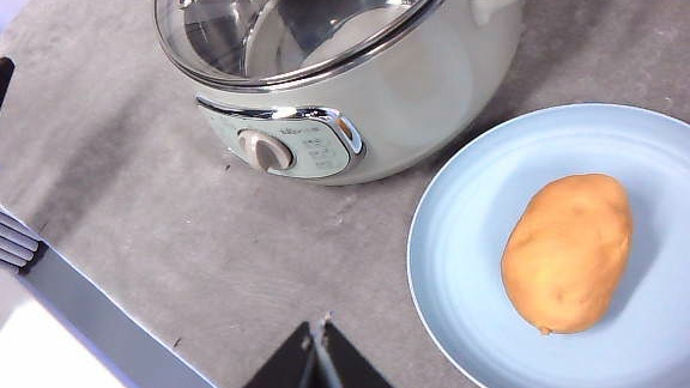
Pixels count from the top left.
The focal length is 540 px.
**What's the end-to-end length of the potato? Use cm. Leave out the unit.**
9.3

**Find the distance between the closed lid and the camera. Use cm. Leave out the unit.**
46.1

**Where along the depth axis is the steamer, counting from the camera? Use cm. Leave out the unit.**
31.6

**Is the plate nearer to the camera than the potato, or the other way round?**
potato

